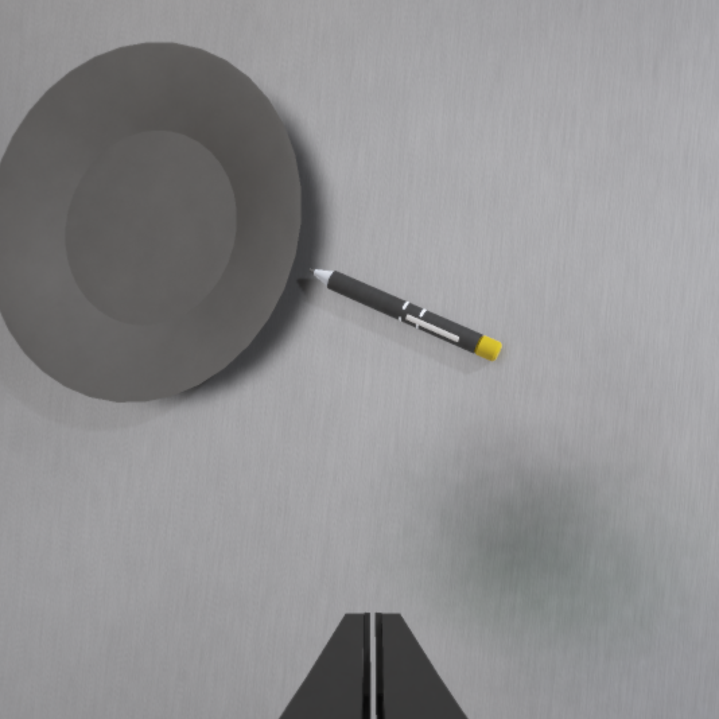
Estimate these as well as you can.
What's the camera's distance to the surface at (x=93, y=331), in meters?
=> 0.307
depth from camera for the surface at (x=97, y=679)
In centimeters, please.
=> 30.6
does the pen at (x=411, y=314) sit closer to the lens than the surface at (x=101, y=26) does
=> Yes
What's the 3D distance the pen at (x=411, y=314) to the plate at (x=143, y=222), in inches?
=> 5.4
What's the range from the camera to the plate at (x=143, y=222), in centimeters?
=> 30.8
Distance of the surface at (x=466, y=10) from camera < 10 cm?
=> No
